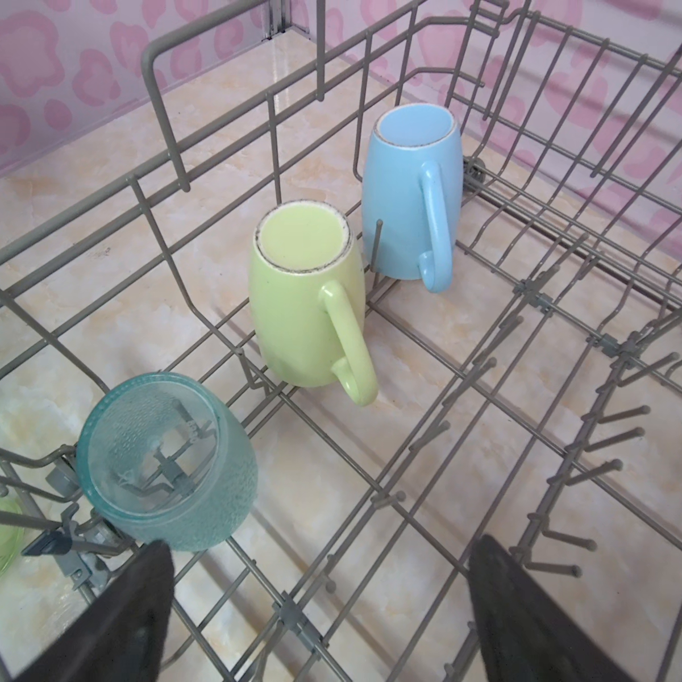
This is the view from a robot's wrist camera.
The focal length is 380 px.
the cup at (307, 287) height off gripper centerline, wrist view (millimeters; positive means up): 19
jaw tip to the light-blue mug at (414, 152) distance (millimeters): 242
the cup at (307, 287) offset from the jaw tips along pointing direction (millimeters): 139
